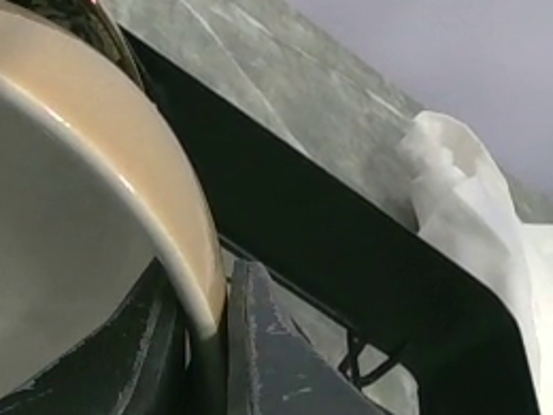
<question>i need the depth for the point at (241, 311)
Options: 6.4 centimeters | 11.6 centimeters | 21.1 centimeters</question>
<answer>11.6 centimeters</answer>
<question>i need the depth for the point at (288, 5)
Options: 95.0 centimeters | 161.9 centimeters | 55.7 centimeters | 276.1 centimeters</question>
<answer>55.7 centimeters</answer>
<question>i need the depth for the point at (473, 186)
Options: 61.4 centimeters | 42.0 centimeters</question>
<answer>42.0 centimeters</answer>
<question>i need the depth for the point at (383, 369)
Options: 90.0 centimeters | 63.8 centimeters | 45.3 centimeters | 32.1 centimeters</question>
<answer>32.1 centimeters</answer>
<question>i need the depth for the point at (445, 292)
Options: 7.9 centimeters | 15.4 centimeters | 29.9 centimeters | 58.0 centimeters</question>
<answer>29.9 centimeters</answer>
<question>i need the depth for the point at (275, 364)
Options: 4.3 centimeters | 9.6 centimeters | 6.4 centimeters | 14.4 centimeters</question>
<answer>9.6 centimeters</answer>
